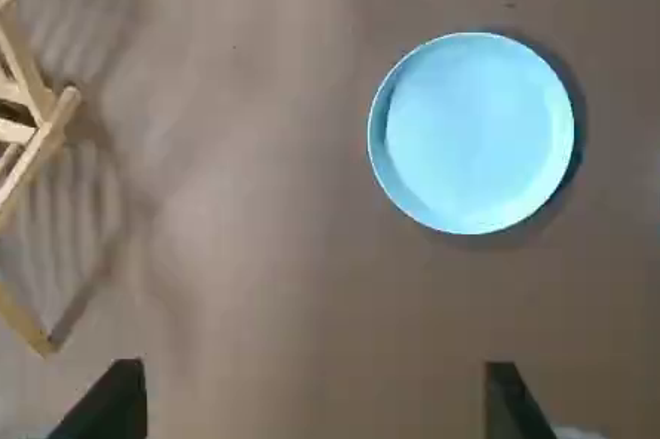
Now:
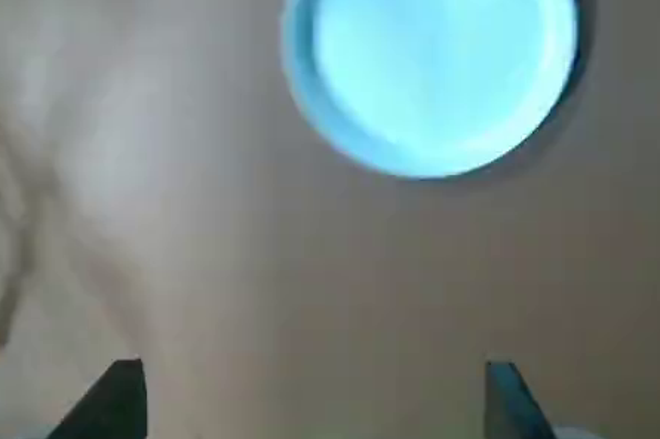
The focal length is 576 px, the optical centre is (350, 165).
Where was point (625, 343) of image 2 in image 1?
[596, 399]
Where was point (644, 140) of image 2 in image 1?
[617, 227]
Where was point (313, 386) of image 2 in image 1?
[329, 416]
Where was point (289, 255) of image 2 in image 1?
[333, 291]
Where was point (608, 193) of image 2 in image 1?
[589, 266]
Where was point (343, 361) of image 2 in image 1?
[360, 393]
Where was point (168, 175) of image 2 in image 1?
[248, 211]
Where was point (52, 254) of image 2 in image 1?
[131, 268]
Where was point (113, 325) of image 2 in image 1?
[165, 340]
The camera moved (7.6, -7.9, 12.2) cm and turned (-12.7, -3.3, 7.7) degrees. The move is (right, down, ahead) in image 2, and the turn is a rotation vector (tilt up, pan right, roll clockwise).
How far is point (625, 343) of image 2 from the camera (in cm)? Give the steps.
Match in image 1: (596, 399)
Lens distortion: small
Corrected for the turn = (596, 399) rotated by (12.7, 3.3, -7.7) degrees = (641, 230)
Disparity in y = 230 - 343 = -113 px
Pixels from centre = 230 - 165 = 65 px
Depth = (focal length * move down - pixels from centre * move ahead) / disparity = (576 * (-7.9) - 65 * 12.2) / (-113) = (-4550.4 - 793) / (-113) = -5343.4 / (-113) = 47.3 cm
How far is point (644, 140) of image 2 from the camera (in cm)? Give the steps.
Match in image 1: (617, 227)
Lens distortion: small
Corrected for the turn = (617, 227) rotated by (12.7, 3.3, -7.7) degrees = (658, 59)
Disparity in y = 59 - 140 = -81 px
Pixels from centre = 59 - 165 = -106 px
Depth = (focal length * move down - pixels from centre * move ahead) / disparity = (576 * (-7.9) - (-106) * 12.2) / (-81) = (-4550.4 - (-1293.2)) / (-81) = -3257.2 / (-81) = 40.2 cm
